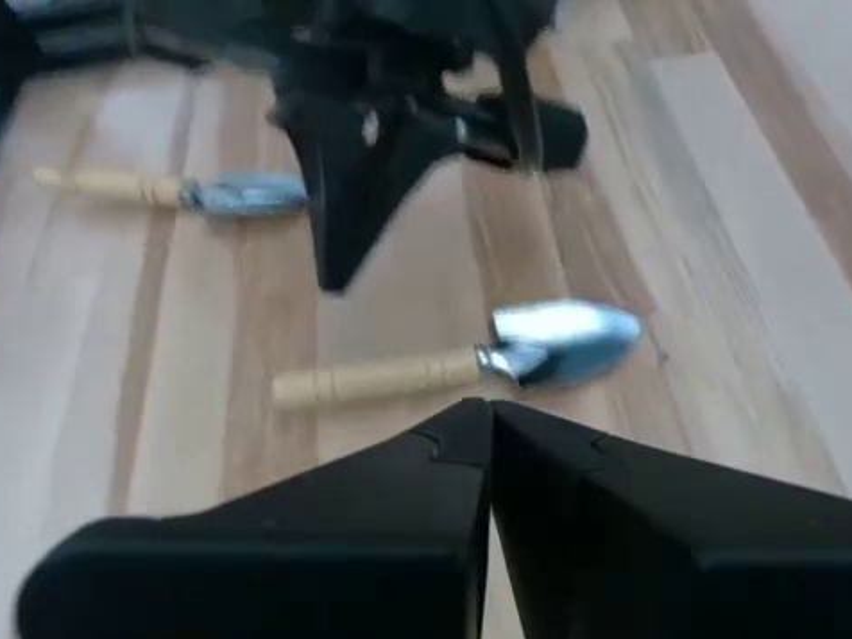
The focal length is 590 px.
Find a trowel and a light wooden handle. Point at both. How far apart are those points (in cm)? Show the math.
Trowel: at (562, 339), depth ≈ 27.8 cm
Light wooden handle: at (351, 383), depth ≈ 28.0 cm
Offset in the image plane ≈ 10.3 cm
Depth offset = 28.0 - 27.8 = 0.2 cm
Total distance = sqrt(offset in the image plane^2 + depth offset^2) = sqrt(10.3^2 + 0.2^2) = 10.3 cm
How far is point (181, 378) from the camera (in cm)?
29.7
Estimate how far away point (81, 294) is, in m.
0.333
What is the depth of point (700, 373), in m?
0.265
